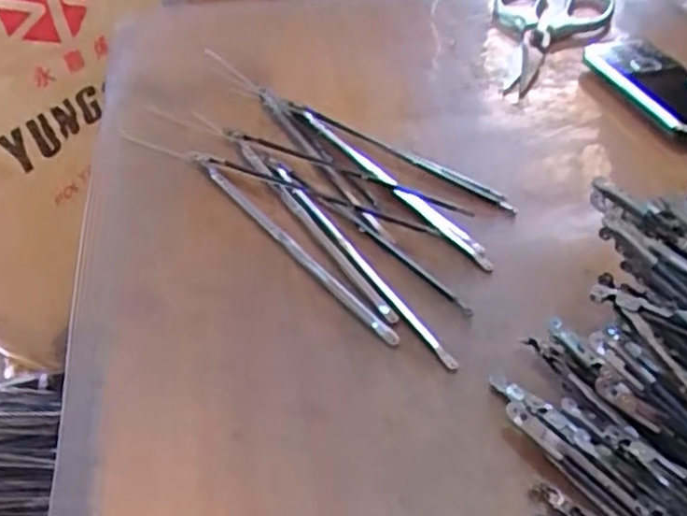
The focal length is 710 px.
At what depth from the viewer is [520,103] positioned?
49.6 centimetres

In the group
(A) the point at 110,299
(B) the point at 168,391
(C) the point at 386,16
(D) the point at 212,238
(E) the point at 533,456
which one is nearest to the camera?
(E) the point at 533,456

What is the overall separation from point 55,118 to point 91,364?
0.619 metres

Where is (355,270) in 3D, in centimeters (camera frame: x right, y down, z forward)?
(0.6, 0.6, 35.3)

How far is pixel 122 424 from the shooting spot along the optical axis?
0.289 metres

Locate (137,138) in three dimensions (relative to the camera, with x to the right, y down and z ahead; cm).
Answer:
(-13.0, -7.5, 45.0)

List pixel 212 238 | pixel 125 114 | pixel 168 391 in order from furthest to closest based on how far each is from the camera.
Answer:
pixel 125 114 > pixel 212 238 > pixel 168 391

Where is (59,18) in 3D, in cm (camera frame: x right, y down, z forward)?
(-32.7, -27.5, 82.4)

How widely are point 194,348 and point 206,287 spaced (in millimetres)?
41

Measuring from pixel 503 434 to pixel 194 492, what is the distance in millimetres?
122

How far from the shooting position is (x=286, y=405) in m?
0.296

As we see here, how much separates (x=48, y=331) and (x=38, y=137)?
0.851 feet

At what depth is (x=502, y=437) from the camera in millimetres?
283

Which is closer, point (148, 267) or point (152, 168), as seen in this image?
point (148, 267)

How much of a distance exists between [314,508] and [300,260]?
0.452 feet

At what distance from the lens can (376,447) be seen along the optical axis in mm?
281

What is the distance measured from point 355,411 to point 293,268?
9.4cm

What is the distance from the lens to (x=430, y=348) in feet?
1.034

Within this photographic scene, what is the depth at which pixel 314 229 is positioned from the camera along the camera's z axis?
0.381m

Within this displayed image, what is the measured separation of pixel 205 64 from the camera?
0.521 m

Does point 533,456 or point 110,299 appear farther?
point 110,299

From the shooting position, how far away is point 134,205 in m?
0.414
